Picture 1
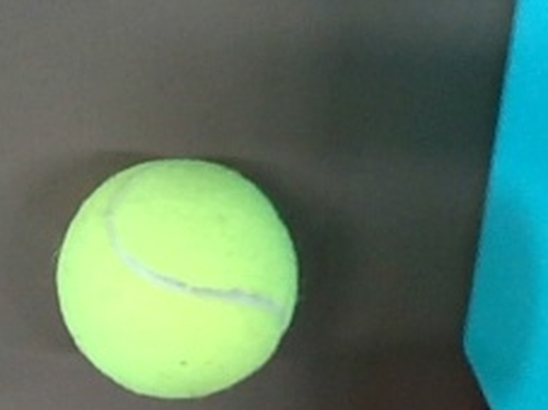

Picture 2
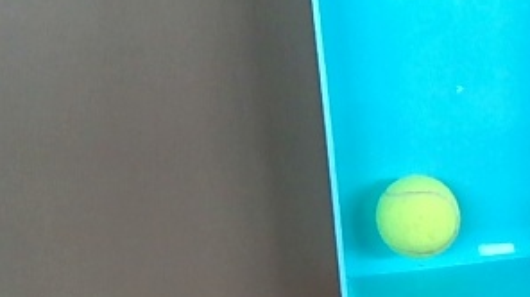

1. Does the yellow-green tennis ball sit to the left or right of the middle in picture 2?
right
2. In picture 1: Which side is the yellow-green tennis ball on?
left
